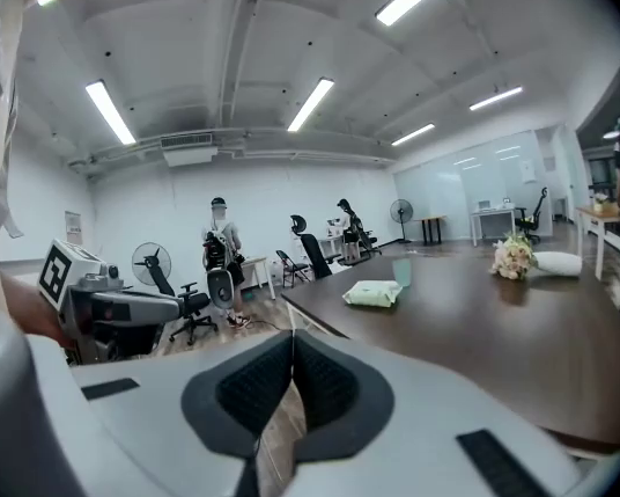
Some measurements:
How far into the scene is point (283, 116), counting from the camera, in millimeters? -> It's about 3367 mm away.
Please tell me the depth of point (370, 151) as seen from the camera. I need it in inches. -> 197.9 in from the camera.
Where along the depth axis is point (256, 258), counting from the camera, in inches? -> Point (256, 258) sits about 114.9 in away.
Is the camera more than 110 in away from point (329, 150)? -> Yes
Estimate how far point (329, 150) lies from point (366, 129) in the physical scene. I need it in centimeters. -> Straight line: 168.4 cm.
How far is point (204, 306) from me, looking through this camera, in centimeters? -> The depth is 202.2 cm.
